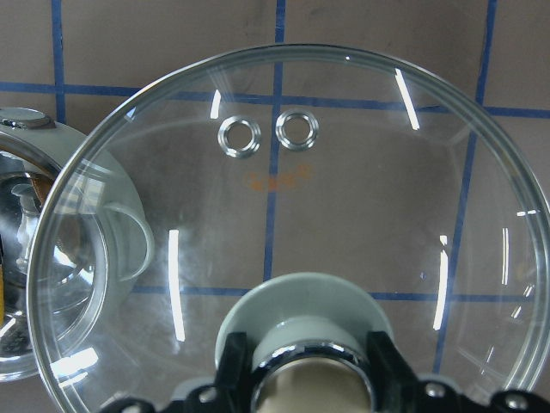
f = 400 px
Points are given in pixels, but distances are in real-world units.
distance from the spot at column 438, row 182 to the spot at column 313, row 249 is roughly 15.9 centimeters
distance from the spot at column 408, row 217 to the spot at column 269, row 21 is roughly 26.8 centimeters
distance from the spot at column 529, row 336 to the spot at column 308, row 52 is roughly 13.8 centimeters
The depth of the spot at column 308, row 52 is 14.7 centimeters.
Of the spot at column 438, row 182 and the spot at column 77, row 169, the one in front from the camera's view is the spot at column 77, row 169.
Between the spot at column 269, row 21 and the spot at column 529, row 336, the one that lies farther from the camera is the spot at column 269, row 21.
Measured from the camera, the spot at column 313, row 249 is 47.4 centimeters away.
From the viewpoint of this photo, the spot at column 408, row 217 is 45.0 centimeters away.
